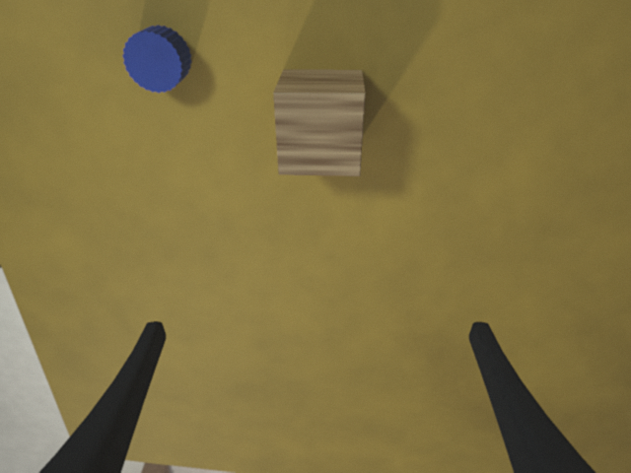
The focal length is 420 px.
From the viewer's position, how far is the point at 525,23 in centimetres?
21.1

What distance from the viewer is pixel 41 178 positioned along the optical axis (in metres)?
0.28

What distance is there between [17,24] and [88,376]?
310 millimetres

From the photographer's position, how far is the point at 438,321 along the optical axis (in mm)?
336

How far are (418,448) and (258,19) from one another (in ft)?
1.42

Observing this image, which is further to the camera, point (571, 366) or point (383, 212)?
point (571, 366)

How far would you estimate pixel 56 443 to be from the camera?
233.8cm

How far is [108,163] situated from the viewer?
0.878ft

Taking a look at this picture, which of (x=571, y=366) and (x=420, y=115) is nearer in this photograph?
(x=420, y=115)

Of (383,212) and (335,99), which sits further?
(383,212)

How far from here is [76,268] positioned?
1.055 feet

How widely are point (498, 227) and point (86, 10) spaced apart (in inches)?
10.69

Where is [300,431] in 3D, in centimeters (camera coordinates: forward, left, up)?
(43.9, 1.6, -20.2)

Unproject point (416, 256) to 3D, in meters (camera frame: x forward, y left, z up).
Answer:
(0.299, -0.072, -0.014)

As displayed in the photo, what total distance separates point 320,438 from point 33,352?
1.93 meters

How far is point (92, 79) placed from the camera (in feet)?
0.78

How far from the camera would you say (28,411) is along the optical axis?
2158mm
